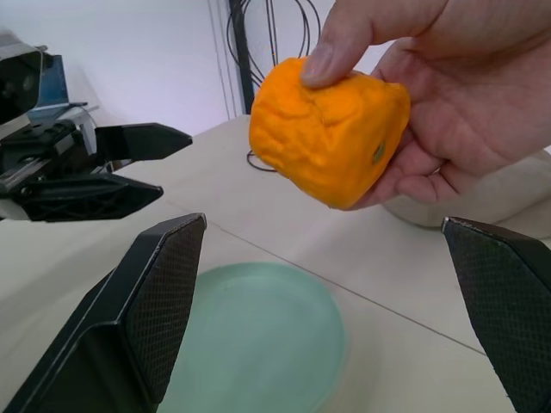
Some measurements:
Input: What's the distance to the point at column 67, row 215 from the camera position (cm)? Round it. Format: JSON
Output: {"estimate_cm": 19}
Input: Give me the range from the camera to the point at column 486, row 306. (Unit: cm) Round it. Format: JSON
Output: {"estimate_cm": 8}
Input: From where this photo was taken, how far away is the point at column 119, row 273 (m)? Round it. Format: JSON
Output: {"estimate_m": 0.07}
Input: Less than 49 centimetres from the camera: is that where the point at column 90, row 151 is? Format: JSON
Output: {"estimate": true}
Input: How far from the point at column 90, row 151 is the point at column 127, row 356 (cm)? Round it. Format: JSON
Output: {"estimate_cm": 22}
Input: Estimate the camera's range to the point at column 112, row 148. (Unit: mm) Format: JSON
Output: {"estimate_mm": 264}
